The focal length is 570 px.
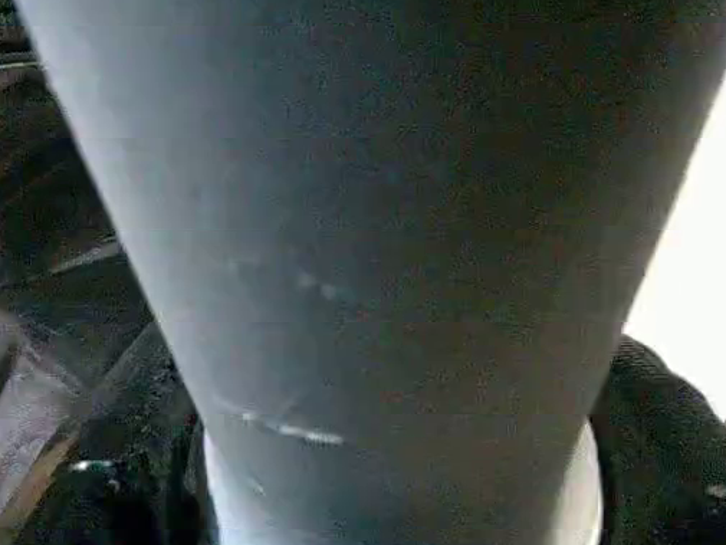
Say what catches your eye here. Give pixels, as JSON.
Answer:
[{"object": "leg", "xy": [378, 217]}]

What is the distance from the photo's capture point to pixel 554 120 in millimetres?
39

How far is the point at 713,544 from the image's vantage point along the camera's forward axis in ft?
0.204

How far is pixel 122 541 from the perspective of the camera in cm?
6.3

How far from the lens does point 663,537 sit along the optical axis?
0.065m

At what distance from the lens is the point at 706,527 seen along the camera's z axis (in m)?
0.063

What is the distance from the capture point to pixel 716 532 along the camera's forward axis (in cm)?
6.2
